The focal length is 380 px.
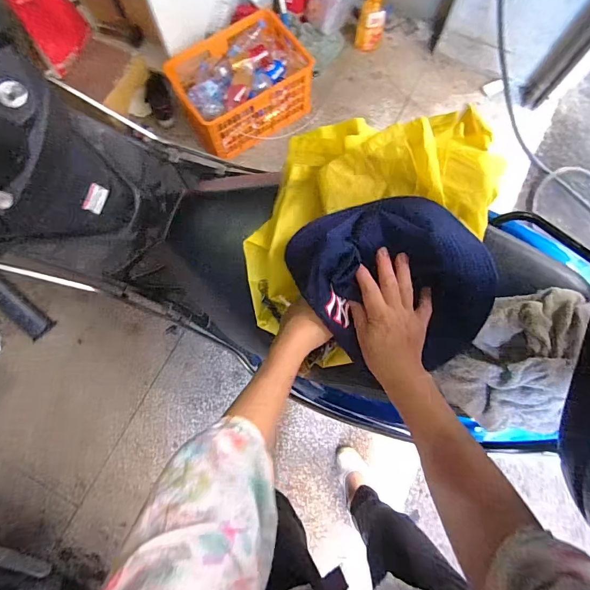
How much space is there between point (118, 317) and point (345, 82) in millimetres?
1274

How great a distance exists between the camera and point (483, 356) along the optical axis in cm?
51.1

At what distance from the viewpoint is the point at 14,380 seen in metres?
1.27

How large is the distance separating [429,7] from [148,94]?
3.836 ft

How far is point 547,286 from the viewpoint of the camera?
517 millimetres

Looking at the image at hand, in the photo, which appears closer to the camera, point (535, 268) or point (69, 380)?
point (535, 268)

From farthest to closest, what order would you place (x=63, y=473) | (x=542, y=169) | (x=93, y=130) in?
(x=542, y=169) > (x=63, y=473) > (x=93, y=130)

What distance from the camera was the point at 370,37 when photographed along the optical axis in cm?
141.2

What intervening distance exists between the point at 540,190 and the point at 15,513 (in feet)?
6.34

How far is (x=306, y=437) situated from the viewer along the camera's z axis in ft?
4.00

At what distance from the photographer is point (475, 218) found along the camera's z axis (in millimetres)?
469

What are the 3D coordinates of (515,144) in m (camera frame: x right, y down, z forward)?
(0.825, -0.571, 1.406)

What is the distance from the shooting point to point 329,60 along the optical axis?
1.48m

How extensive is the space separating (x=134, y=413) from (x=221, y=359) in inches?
13.11

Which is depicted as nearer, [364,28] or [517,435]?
[517,435]

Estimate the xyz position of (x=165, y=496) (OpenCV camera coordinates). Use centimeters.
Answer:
(-10.4, 16.0, 31.0)

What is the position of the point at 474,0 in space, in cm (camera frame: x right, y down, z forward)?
(59.7, -98.1, 121.1)

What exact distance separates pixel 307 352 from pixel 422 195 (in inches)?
9.81

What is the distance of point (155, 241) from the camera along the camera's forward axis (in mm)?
1086

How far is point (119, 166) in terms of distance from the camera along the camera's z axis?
1.01 meters

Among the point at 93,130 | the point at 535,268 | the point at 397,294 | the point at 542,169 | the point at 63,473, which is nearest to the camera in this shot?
the point at 397,294

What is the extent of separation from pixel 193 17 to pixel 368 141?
4.020 feet
